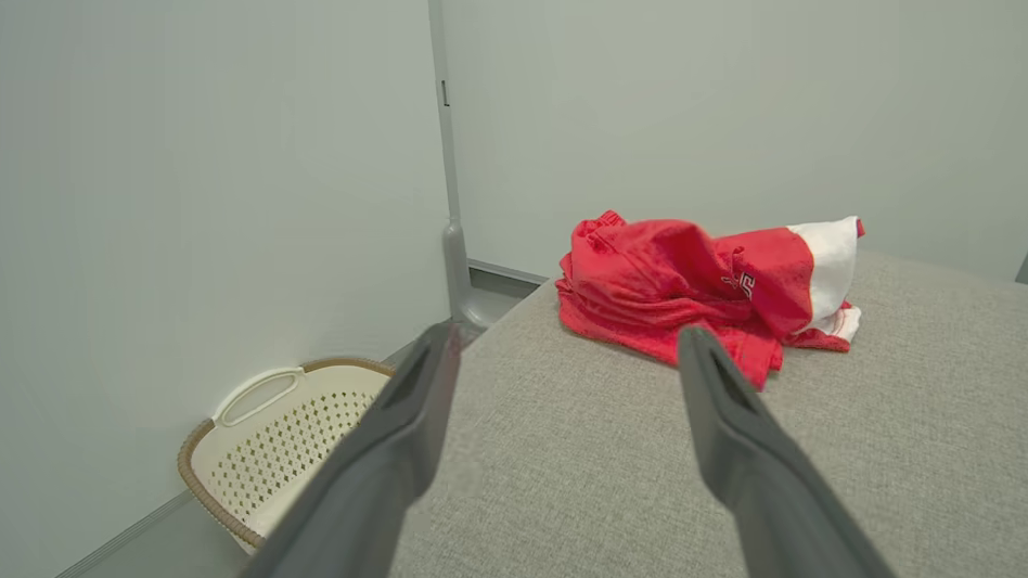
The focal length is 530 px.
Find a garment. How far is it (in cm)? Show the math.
Position in the image: (655, 279)
Opposite edges: (559, 296), (848, 304)
Apparent size = sqrt((848 - 559)^2 + (304 - 296)^2) = 289 px
True size: about 19.3 cm
Depth = focal length * true size / apparent size = 530 * 19.3 / 289 = 35.4 cm
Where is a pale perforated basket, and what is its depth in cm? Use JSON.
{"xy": [251, 458], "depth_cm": 61.8}
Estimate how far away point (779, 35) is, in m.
0.711
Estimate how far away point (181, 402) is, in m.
0.560
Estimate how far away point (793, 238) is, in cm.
33.5
